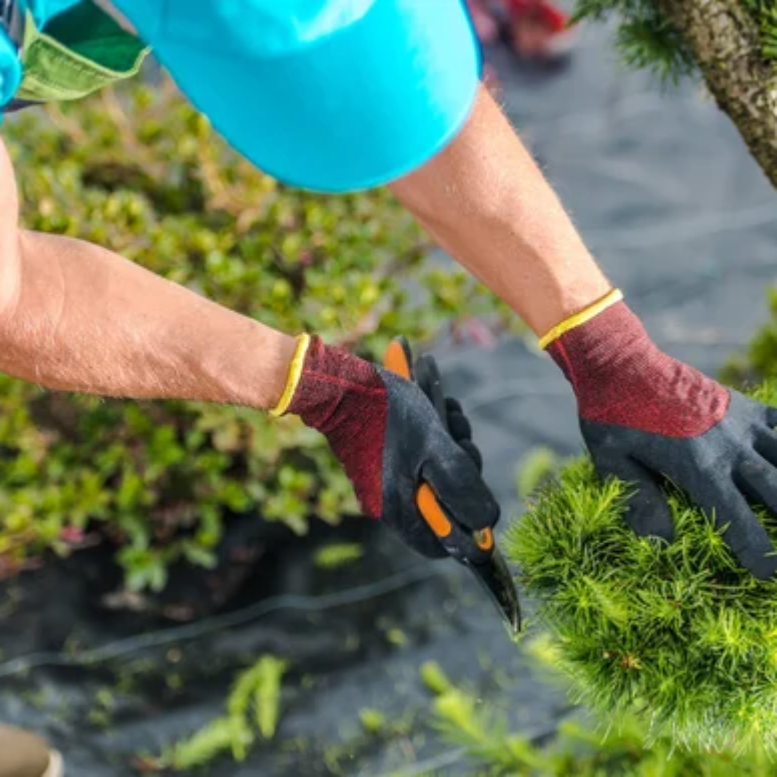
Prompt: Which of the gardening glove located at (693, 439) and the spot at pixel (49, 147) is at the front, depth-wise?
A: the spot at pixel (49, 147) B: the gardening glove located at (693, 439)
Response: B

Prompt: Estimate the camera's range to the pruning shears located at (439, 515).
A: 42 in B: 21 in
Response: A

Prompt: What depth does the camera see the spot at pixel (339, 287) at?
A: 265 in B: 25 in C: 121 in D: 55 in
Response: D

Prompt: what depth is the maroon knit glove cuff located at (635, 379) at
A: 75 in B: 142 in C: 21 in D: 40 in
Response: D

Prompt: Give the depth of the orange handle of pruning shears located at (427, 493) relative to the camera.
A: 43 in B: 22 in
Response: A

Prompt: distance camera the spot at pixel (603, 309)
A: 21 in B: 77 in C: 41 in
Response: C

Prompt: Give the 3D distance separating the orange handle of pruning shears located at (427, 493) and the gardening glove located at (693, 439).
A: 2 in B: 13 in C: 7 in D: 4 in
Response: C

